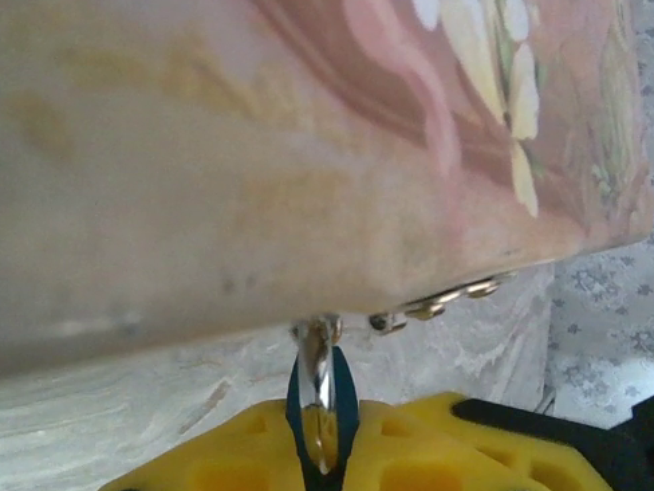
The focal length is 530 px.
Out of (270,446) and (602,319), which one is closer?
(270,446)

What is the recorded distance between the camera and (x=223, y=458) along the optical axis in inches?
2.85

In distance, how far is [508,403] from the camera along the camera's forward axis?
19.38 inches

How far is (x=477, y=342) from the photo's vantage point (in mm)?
402

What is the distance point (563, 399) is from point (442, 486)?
60.6 centimetres

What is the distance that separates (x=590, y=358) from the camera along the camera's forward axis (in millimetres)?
582

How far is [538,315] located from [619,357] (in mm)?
116

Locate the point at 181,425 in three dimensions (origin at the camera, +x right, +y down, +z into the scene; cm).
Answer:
(-5.0, 6.1, 17.8)

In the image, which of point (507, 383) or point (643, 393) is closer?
point (507, 383)

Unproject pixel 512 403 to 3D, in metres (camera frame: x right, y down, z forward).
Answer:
(0.176, 0.149, 0.505)

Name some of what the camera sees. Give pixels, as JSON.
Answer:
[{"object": "pink flowered box", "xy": [216, 117]}]

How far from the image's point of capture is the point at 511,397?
49.8cm

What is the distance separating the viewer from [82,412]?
147 millimetres

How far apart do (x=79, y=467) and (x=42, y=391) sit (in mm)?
28

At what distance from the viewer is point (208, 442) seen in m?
0.08

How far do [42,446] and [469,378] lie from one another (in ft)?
1.05

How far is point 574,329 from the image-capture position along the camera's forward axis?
0.59m

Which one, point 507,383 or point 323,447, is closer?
point 323,447
